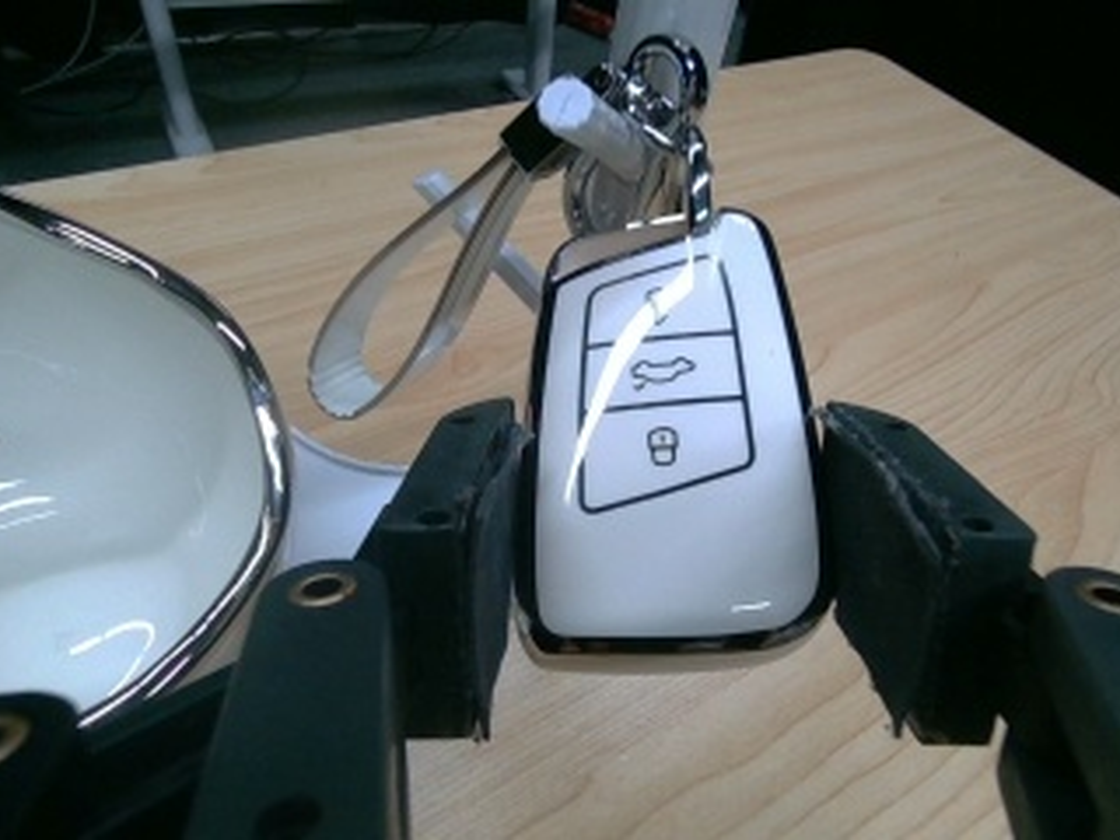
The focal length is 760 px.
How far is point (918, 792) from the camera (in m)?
0.206
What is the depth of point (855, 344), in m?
0.331
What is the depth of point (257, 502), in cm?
16.8
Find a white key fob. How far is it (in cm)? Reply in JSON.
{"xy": [670, 558], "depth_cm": 8.7}
